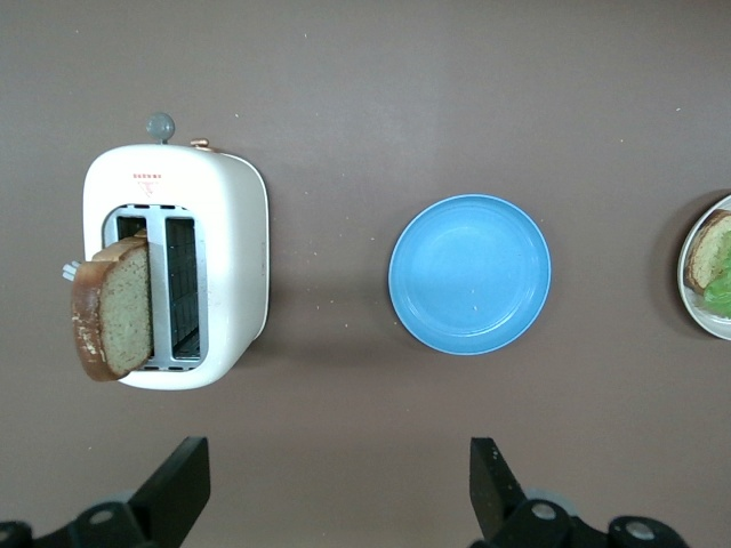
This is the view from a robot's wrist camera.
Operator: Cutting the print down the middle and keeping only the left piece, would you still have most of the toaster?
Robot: yes
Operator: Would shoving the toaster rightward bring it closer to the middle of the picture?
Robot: yes
